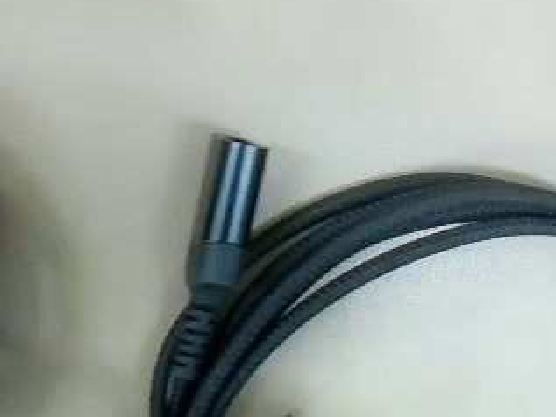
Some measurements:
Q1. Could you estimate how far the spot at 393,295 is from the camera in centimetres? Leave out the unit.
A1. 15.2

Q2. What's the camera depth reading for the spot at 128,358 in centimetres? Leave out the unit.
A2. 14.7

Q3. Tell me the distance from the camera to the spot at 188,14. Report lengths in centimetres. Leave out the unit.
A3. 13.5

